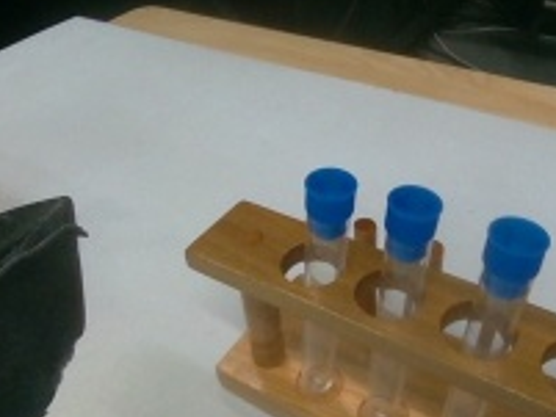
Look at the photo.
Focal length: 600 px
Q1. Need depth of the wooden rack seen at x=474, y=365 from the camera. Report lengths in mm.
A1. Its depth is about 171 millimeters.

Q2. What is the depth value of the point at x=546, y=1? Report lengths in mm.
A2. It's about 2087 millimeters away.

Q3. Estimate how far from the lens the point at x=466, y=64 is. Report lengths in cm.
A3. 181.7 centimeters from the camera.

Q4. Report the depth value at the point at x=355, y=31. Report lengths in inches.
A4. Its depth is about 65.4 inches.

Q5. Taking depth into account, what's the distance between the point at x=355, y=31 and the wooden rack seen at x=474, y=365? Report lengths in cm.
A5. ~159.6 centimeters

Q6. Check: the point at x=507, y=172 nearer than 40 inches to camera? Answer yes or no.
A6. Yes

